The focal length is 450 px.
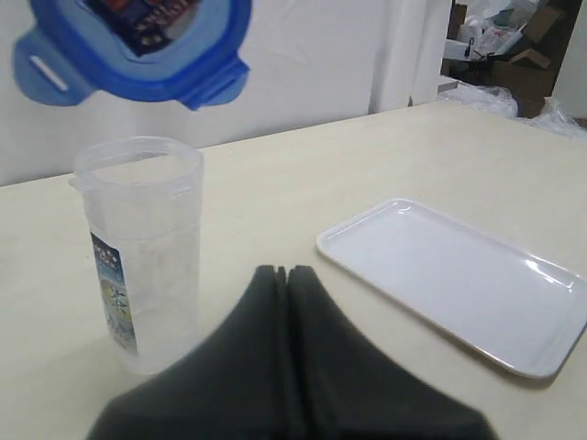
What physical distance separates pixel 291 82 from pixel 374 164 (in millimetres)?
226

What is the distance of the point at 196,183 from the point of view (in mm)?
287

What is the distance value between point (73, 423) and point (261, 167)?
464 millimetres

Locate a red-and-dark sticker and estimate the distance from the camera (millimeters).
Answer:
[148,16], 623 millimeters

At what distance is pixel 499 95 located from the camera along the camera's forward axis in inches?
68.20

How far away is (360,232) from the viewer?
549 mm

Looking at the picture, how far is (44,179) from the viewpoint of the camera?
0.644 m

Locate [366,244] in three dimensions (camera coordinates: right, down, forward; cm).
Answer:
(8.7, 5.2, 52.4)

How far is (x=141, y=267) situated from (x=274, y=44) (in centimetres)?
56.8

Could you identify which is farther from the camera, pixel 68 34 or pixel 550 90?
pixel 550 90

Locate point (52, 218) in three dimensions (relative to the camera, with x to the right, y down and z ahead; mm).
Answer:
(-290, 23, 553)

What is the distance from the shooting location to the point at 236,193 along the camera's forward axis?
631 mm

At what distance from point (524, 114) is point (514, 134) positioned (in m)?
0.977

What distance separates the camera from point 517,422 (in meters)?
0.327

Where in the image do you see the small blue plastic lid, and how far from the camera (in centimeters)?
(138, 47), 63.4 centimeters

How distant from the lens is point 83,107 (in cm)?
62.5

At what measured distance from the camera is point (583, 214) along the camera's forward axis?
61.1 cm

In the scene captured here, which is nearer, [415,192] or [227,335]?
[227,335]

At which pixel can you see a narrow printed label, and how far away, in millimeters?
(113, 291), 308 millimeters

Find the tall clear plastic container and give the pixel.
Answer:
[140,252]

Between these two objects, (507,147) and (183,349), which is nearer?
(183,349)
